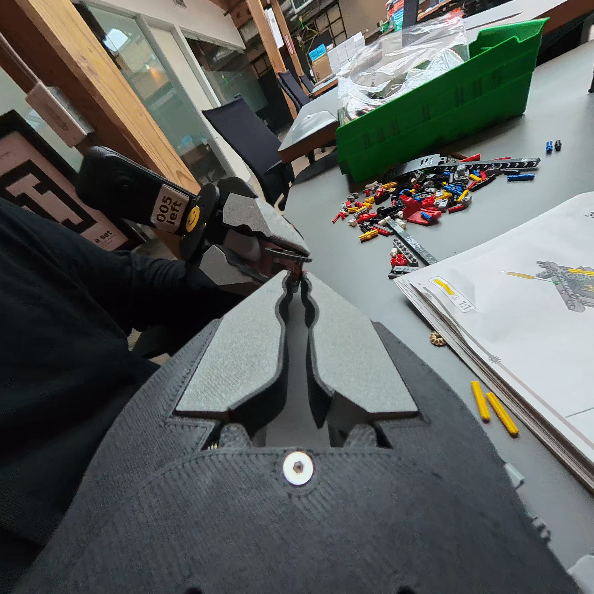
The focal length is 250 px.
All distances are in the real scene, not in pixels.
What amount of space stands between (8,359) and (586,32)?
1.037m

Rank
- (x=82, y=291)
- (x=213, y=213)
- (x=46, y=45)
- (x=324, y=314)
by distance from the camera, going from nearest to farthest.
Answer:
(x=324, y=314)
(x=213, y=213)
(x=82, y=291)
(x=46, y=45)

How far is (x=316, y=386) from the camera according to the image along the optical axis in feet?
0.235

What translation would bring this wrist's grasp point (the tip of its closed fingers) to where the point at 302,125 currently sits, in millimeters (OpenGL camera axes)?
(15, 479, -563)

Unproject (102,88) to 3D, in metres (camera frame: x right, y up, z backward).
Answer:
(-0.504, 0.538, -0.645)

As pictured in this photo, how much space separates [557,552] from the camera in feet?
0.350

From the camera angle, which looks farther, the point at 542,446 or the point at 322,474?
the point at 542,446

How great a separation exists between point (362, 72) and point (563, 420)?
2.228 ft

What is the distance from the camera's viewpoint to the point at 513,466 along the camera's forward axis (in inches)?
5.13

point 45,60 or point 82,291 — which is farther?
point 45,60

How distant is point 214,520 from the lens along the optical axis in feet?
0.141

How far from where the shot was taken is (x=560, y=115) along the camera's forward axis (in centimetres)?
33.5

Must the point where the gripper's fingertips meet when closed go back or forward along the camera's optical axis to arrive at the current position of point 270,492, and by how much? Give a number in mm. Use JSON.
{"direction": "back", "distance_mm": 106}

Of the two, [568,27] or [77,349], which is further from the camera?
[568,27]

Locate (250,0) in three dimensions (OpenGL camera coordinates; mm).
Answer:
(-676, 4275, -3592)

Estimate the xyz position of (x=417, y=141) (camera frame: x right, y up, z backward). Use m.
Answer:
(0.205, 0.263, -0.422)

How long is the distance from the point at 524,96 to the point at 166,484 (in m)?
0.585

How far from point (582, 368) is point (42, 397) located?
371 millimetres

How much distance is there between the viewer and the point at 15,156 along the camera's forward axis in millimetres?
496

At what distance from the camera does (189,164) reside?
3.951 m

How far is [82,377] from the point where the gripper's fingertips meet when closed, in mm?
231

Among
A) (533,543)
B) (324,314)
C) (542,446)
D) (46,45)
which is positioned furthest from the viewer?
(46,45)

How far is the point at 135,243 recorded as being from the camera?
649 mm

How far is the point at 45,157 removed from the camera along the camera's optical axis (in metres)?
0.515

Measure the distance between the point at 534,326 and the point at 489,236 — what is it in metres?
0.116

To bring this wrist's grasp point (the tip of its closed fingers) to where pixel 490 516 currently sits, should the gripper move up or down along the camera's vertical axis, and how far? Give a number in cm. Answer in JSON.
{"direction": "down", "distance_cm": 5.5}

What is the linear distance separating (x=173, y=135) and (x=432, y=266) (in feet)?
14.974
